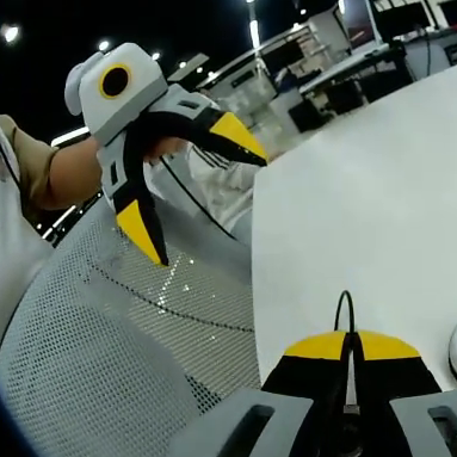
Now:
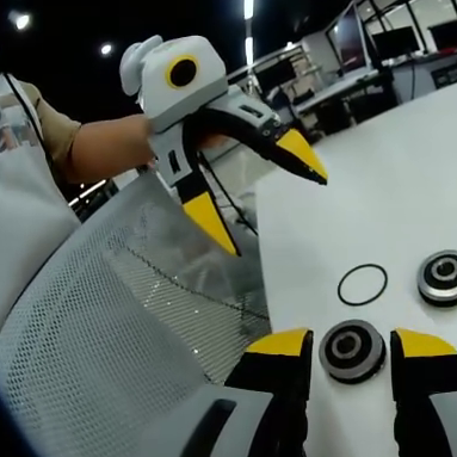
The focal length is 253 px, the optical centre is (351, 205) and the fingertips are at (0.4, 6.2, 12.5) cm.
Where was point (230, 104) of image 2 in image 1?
[169, 103]
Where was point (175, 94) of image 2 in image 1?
[112, 105]
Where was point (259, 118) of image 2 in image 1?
[195, 110]
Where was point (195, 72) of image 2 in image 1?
[127, 79]
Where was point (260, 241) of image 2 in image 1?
[252, 248]
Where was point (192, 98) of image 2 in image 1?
[130, 105]
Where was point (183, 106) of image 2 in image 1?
[122, 115]
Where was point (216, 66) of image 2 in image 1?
[150, 69]
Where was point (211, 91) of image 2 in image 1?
[148, 94]
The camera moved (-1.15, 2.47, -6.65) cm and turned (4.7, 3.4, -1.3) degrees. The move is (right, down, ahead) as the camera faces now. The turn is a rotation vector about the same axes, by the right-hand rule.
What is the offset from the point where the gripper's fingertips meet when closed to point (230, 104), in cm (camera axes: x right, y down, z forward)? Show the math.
Same point in image 1: (169, 103)
Lens distortion: too large to triangulate
Depth ≈ 18.5 cm
Right of the camera ≈ -10.2 cm
Down from the camera ≈ -8.6 cm
From the fingertips = (right, down, depth) - fingertips = (-10.2, -8.6, 18.5) - (0.4, 6.2, 12.5) = (-10.6, -14.8, 6.0) cm
Between the fingers? no
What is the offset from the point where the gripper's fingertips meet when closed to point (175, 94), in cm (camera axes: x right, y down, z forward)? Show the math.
Same point in image 1: (112, 105)
Lens distortion: too large to triangulate
Depth ≈ 14.4 cm
Right of the camera ≈ -13.3 cm
Down from the camera ≈ -8.4 cm
From the fingertips = (right, down, depth) - fingertips = (-13.3, -8.4, 14.4) - (0.4, 6.2, 12.5) = (-13.7, -14.6, 1.9) cm
Between the fingers? no
